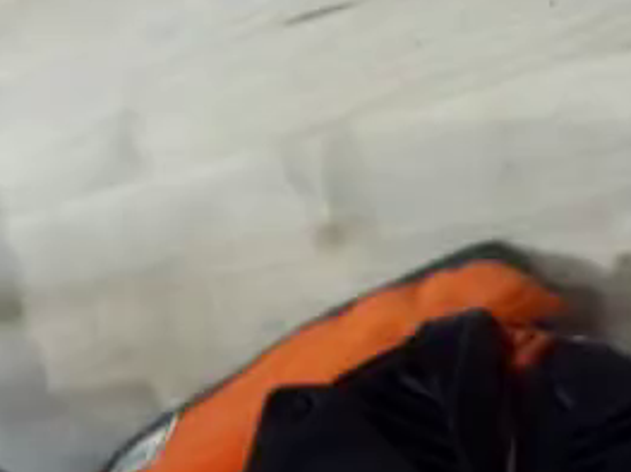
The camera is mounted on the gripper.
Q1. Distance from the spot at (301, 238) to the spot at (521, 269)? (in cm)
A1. About 9.2 centimetres.

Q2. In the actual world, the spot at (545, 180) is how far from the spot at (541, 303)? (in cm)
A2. About 5.1 centimetres.

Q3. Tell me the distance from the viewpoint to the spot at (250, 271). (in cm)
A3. About 36.7 centimetres.

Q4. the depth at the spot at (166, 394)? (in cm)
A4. About 38.9 centimetres.

